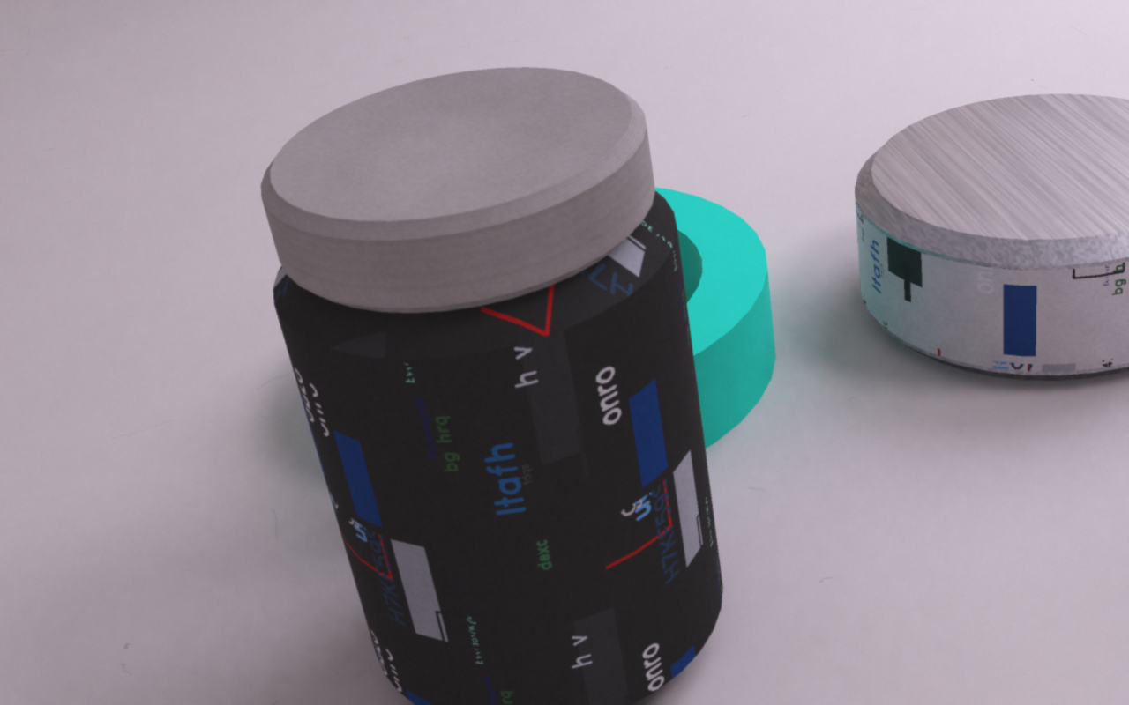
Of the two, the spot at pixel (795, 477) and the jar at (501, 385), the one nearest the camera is the jar at (501, 385).
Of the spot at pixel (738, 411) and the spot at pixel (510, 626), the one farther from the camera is the spot at pixel (738, 411).
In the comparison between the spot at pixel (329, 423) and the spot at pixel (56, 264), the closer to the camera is the spot at pixel (329, 423).
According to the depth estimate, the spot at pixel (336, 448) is 0.24 m from the camera.
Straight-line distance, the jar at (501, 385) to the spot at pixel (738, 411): 0.12 m.
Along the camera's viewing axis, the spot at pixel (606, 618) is 0.24 m out.
